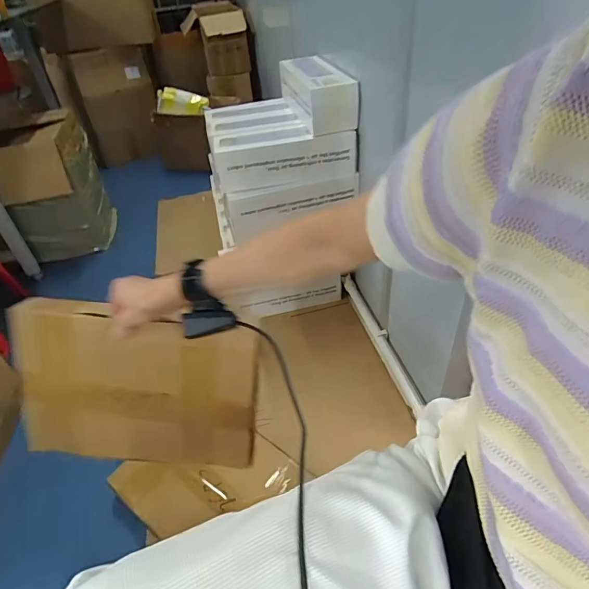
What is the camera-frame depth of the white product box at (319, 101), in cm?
102.6
